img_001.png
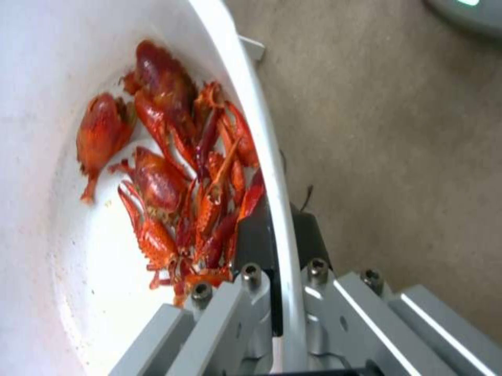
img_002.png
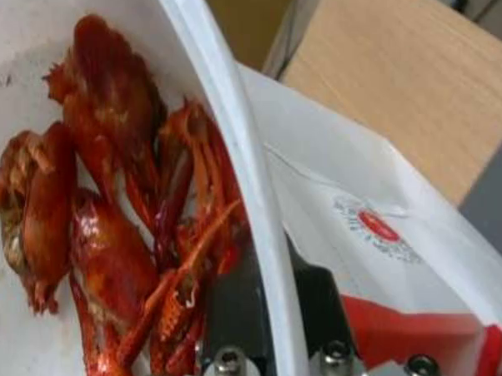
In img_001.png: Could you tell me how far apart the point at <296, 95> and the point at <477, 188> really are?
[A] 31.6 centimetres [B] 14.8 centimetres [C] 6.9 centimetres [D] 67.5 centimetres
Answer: [D]
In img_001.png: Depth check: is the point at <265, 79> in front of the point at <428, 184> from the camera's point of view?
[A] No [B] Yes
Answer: [A]
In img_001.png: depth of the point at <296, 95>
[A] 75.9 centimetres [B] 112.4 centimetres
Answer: [B]
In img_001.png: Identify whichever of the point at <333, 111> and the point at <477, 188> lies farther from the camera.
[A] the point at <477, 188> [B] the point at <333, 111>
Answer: [B]
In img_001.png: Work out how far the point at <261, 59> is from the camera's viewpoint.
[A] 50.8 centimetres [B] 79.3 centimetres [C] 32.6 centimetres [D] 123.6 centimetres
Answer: [D]
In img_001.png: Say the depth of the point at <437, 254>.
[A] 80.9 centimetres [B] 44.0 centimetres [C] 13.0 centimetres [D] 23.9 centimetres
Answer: [A]
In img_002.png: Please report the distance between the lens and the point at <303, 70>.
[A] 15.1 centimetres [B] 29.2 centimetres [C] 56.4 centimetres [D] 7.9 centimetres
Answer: [C]
